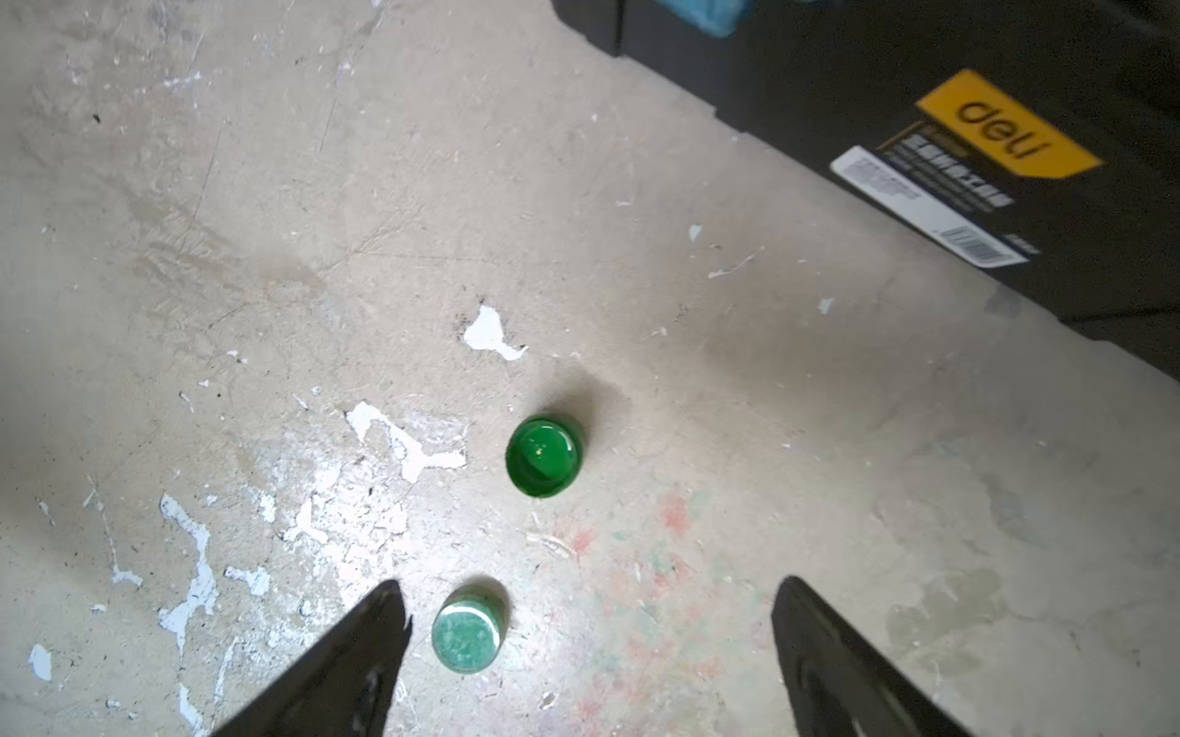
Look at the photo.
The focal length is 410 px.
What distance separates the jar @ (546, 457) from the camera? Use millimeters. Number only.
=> 175
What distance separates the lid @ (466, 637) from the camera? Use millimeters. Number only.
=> 192
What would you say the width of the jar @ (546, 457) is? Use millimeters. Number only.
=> 32
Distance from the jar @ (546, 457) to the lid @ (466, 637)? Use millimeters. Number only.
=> 92
